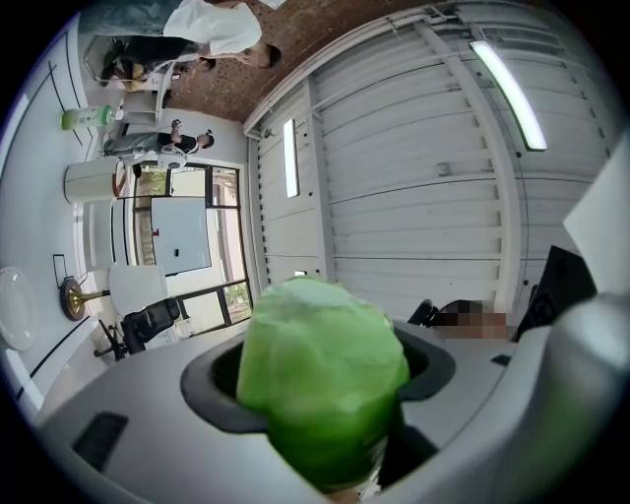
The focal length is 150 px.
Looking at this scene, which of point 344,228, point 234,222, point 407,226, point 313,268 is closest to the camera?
point 407,226

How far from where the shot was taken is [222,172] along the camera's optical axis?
2.768m

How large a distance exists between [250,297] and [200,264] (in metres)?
1.593

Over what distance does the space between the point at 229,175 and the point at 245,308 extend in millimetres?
3136

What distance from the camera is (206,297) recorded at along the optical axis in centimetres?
254.1

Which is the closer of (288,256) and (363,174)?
(363,174)

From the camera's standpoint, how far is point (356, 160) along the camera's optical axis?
159.4 centimetres

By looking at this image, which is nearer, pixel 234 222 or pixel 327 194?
pixel 327 194

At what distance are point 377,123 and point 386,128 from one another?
0.446 ft

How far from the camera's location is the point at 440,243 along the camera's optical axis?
3.876 feet

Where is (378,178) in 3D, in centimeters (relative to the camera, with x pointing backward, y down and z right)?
(-147.7, -80.3, 67.2)

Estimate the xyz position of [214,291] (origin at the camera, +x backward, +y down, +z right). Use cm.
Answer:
(-266.6, 84.7, -214.8)

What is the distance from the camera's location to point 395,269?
1504mm

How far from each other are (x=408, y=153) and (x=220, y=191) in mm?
3434

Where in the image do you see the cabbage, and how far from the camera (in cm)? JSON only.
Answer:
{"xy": [320, 380], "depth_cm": 5.1}

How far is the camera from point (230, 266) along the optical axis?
9.796 feet

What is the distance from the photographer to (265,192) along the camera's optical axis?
2909 millimetres

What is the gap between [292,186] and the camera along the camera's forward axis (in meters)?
1.827

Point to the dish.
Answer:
(13, 310)
